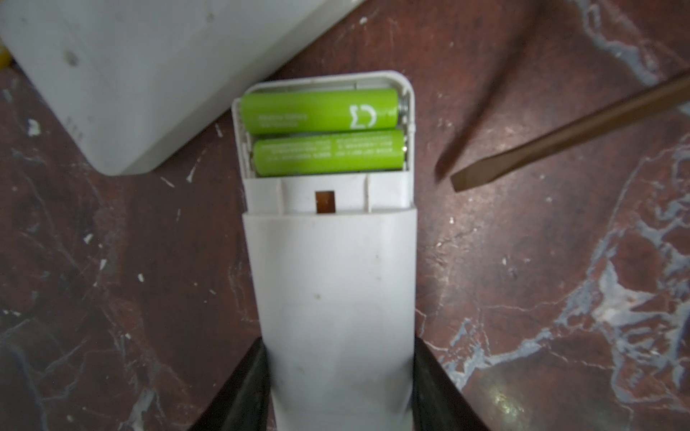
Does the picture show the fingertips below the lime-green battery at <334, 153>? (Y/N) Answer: Y
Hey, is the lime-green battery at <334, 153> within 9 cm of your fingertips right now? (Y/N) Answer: Y
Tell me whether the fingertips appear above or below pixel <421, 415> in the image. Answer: above
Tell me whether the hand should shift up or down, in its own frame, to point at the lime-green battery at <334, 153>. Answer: up
